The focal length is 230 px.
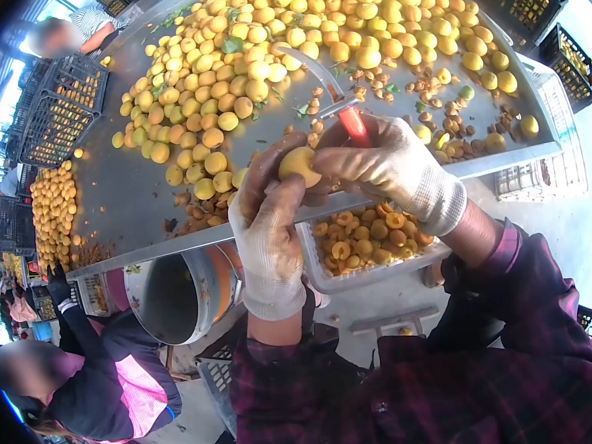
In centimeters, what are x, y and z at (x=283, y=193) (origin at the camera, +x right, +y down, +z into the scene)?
(-1.0, -2.2, 17.9)

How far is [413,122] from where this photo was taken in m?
0.348

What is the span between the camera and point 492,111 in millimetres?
307

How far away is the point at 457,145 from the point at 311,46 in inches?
13.42

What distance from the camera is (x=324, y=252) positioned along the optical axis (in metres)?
0.654

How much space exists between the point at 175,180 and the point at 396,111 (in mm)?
452

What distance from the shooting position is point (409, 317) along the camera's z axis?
2.286 feet

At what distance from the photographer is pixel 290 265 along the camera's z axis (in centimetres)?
19.0

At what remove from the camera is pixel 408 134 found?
0.176m

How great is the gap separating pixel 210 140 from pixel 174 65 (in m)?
0.284

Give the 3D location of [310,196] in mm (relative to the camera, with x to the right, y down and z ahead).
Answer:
(15, -26, 238)

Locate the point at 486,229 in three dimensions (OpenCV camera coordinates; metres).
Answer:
(0.178, 0.008, 0.166)

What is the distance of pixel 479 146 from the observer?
0.985ft

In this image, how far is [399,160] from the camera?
0.168 meters

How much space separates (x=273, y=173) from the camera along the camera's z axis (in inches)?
8.42

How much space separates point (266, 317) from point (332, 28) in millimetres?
528

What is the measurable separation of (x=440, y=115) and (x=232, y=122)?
0.400m

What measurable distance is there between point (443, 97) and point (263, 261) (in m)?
0.443
